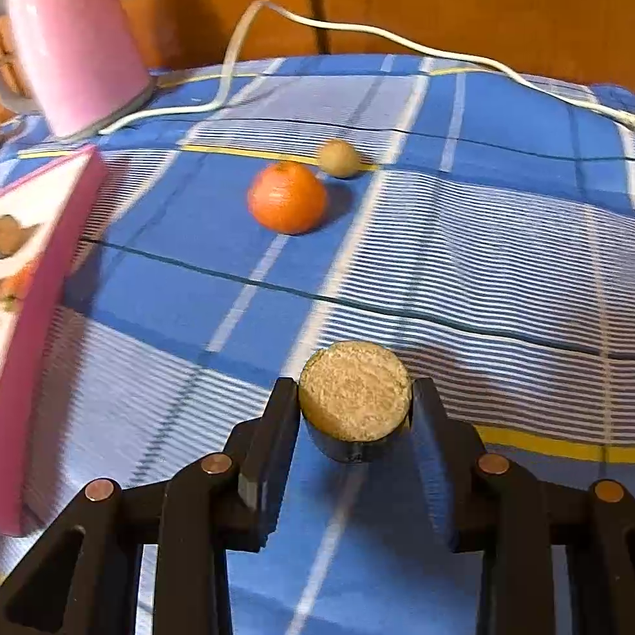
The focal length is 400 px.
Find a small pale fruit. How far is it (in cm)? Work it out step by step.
Position in the image: (338, 157)
Edges: (321, 146), (359, 172)
Span in the image = √((359 − 321)² + (172 − 146)²) = 46 px
Real span ≈ 2.9 cm
Depth = focal length × real span / span in the image = 400 × 2.9 / 46 = 25.2 cm
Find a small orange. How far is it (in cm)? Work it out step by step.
Position in the image: (284, 198)
Edges: (253, 182), (322, 213)
Span in the image = √((322 − 253)² + (213 − 182)²) = 76 px
Real span ≈ 4.1 cm
Depth = focal length × real span / span in the image = 400 × 4.1 / 76 = 21.6 cm
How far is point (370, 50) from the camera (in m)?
0.399
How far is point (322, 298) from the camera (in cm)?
18.4
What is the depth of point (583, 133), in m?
0.238
